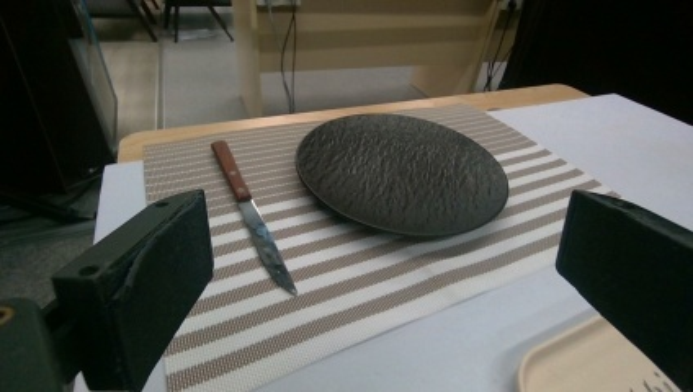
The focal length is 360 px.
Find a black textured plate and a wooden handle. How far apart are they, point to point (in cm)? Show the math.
Black textured plate: pixel (397, 172), depth ≈ 36.4 cm
Wooden handle: pixel (223, 152), depth ≈ 35.9 cm
Gap in the image plane ≈ 17.9 cm
Depth gap = 36.4 − 35.9 = 0.5 cm
Straight-line distance = √(gap in the image plane² + depth gap²) = √(17.9² + 0.5²) = 17.9 cm
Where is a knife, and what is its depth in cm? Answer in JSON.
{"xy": [260, 236], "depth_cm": 28.4}
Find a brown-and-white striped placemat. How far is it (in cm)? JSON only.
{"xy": [376, 278], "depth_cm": 26.6}
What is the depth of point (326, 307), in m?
0.242
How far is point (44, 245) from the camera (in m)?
1.089
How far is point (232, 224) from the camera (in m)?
0.298
